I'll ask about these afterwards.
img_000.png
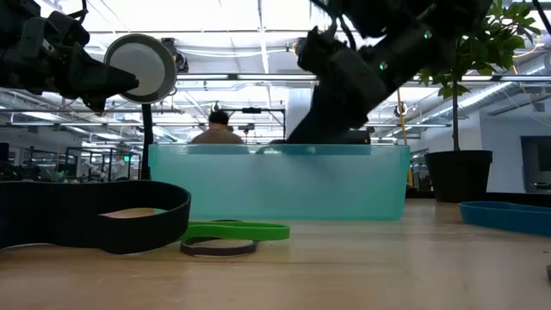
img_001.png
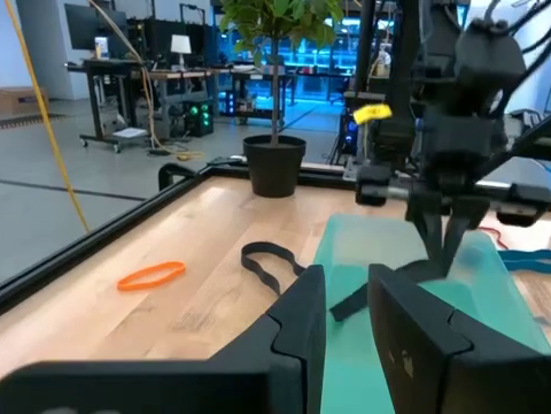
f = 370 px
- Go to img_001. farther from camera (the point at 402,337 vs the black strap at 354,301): the black strap at 354,301
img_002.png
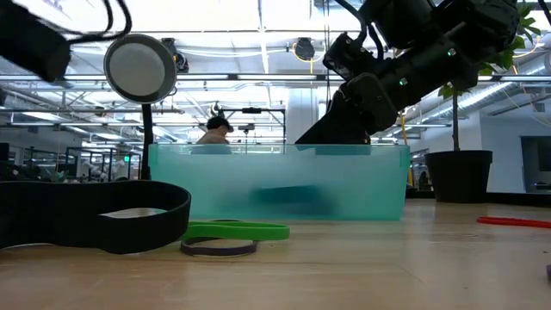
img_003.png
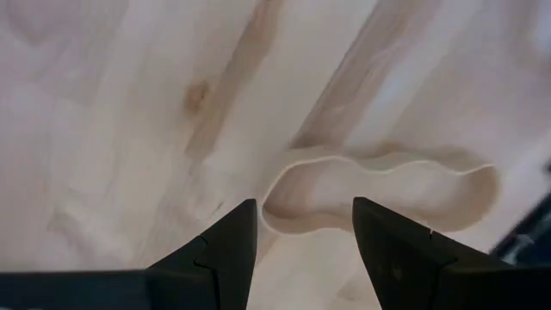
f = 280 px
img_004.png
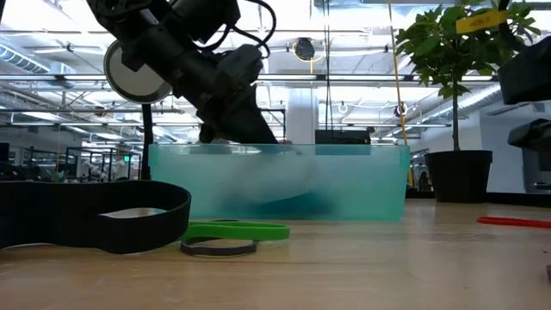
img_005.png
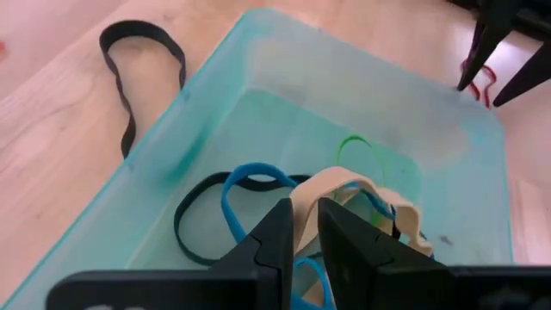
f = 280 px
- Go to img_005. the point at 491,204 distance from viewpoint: 0.16 meters
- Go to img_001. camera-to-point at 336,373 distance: 0.30 meters
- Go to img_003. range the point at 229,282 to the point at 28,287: 0.04 meters
